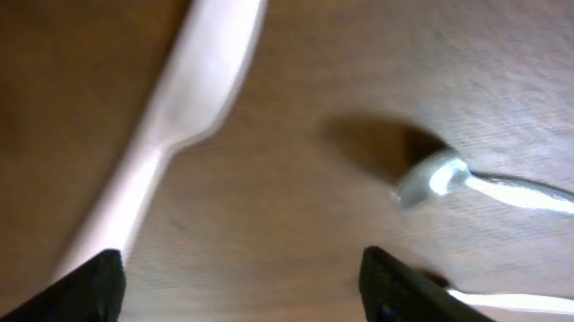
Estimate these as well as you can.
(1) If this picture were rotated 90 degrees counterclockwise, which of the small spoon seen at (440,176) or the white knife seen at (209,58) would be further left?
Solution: the white knife
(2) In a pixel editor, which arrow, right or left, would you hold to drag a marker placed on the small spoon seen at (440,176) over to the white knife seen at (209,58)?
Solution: left
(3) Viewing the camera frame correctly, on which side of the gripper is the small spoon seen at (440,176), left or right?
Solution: right
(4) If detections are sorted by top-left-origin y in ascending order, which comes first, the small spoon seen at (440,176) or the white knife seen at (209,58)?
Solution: the white knife
